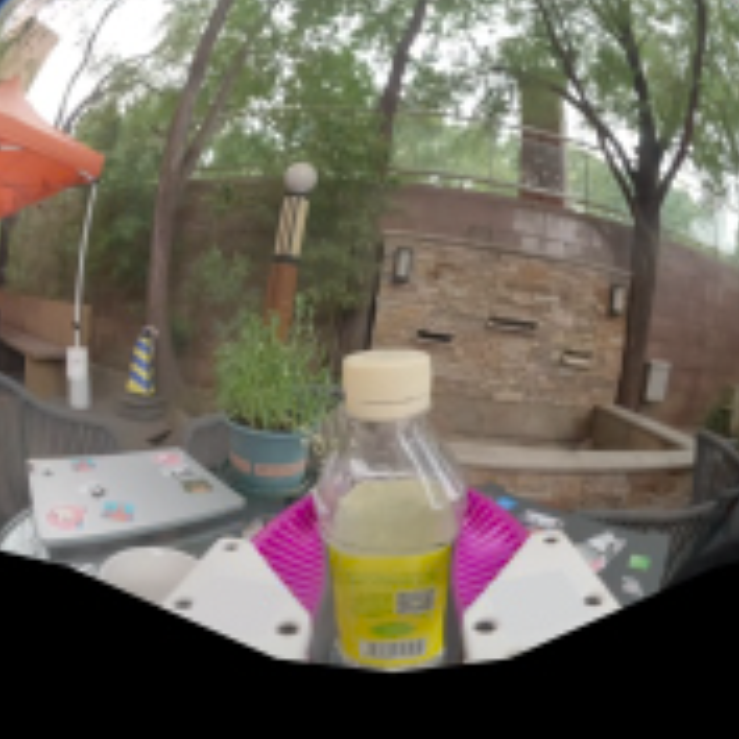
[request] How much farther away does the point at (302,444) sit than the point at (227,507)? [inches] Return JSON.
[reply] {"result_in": 3.2}
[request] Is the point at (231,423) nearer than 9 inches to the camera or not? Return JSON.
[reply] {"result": false}
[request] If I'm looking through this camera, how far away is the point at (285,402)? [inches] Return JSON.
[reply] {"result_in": 20.4}
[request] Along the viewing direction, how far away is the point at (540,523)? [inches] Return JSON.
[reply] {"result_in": 18.0}
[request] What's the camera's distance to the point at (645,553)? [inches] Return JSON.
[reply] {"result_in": 13.7}
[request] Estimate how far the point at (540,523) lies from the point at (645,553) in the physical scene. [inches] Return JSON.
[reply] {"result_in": 7.0}
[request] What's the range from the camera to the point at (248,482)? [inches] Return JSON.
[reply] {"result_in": 20.4}
